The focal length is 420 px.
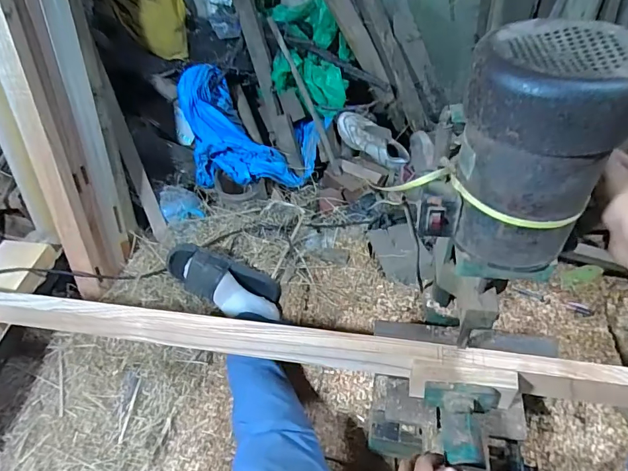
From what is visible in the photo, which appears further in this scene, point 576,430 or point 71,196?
point 71,196

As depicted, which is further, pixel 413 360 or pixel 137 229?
pixel 137 229

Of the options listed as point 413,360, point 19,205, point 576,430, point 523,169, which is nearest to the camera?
point 523,169

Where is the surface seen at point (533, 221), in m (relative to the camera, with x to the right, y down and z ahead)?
(0.199, -0.013, 0.387)

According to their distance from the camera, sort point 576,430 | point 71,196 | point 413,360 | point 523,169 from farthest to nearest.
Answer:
point 71,196 > point 576,430 > point 413,360 > point 523,169

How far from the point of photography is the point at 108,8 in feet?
4.04

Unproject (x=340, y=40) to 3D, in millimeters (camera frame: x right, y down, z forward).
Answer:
(81, -599, 1306)

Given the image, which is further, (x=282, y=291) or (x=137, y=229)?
(x=137, y=229)

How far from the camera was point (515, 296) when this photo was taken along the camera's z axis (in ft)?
3.02

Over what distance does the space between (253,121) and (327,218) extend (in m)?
0.43

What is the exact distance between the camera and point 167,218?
4.094ft

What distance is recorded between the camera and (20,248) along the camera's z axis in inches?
39.77

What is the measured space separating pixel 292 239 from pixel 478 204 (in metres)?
0.76

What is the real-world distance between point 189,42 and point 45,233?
2.263 feet

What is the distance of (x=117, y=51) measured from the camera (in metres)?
1.27

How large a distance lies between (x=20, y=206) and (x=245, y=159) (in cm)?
66.4

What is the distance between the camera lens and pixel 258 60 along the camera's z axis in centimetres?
125.9

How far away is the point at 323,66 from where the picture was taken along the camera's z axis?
1.28 meters

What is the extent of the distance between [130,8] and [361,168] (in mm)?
840

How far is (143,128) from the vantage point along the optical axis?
1.42m

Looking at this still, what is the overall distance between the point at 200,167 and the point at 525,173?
1068 millimetres

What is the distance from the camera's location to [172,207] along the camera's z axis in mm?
1278

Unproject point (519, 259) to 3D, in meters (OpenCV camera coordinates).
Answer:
(0.203, 0.024, 0.421)
